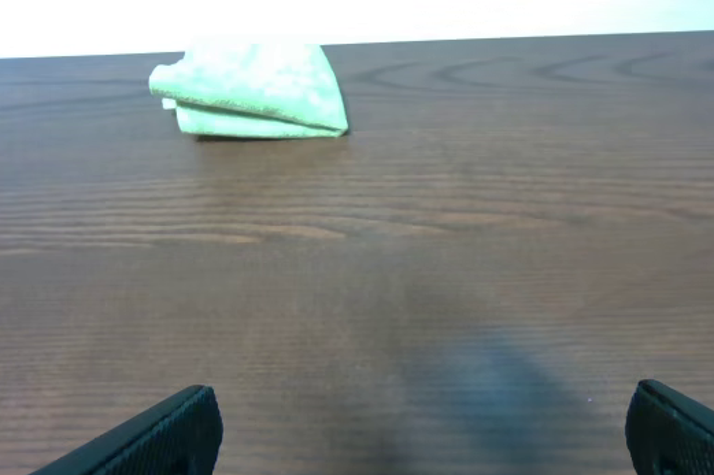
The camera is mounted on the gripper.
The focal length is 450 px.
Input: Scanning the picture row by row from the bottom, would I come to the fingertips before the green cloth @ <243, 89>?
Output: yes
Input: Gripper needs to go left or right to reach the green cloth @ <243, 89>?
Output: left
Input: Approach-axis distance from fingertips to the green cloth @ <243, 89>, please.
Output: 32.4 cm
